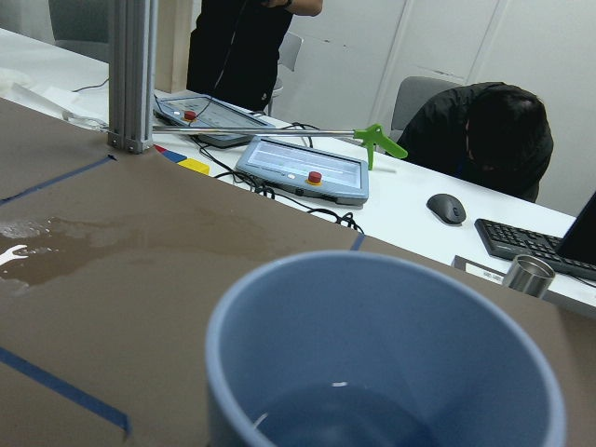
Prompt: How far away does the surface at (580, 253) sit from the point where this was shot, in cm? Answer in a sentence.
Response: Seen from the camera, the surface at (580, 253) lies at a depth of 62.2 centimetres.

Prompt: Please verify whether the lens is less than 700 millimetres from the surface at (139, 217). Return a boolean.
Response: true

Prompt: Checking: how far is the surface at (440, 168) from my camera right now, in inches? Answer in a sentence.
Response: The z-distance from the camera to the surface at (440, 168) is 53.5 inches.

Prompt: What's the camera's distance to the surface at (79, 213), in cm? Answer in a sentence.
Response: The surface at (79, 213) has a depth from the camera of 52.7 centimetres.

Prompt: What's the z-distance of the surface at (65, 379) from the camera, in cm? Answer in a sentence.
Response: From the lens, the surface at (65, 379) is about 33.7 centimetres away.

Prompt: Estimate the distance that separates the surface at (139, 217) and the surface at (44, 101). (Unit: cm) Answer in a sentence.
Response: The real-world distance between the surface at (139, 217) and the surface at (44, 101) is approximately 70.3 centimetres.

